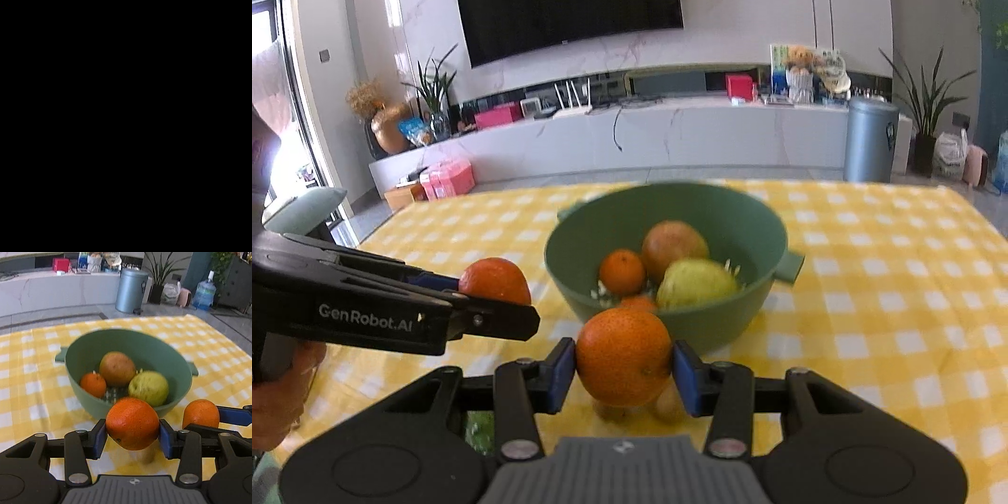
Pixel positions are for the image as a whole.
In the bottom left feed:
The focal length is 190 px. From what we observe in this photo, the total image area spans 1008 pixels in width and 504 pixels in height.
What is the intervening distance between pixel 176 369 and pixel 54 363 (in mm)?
238

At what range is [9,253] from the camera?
113.8 cm

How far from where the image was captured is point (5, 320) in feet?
4.114

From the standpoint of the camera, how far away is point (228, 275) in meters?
2.187

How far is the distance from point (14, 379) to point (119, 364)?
20.1cm

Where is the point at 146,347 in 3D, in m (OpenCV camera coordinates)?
(0.039, -0.059, 0.363)

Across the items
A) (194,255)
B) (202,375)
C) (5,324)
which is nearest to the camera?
(202,375)

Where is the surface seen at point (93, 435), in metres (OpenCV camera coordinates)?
(-0.020, 0.035, 0.111)

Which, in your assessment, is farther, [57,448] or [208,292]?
[208,292]

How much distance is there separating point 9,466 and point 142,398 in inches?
9.16

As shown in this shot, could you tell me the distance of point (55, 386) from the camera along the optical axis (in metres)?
0.321

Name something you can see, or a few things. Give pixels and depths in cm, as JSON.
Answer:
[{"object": "green bowl", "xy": [83, 392], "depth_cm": 21.7}]

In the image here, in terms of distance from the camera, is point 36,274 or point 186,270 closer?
point 36,274

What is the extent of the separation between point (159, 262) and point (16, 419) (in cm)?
222.4

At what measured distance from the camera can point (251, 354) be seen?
1.673 meters

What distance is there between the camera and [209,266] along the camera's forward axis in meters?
2.247

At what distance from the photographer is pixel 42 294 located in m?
1.368

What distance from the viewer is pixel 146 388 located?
0.281 m
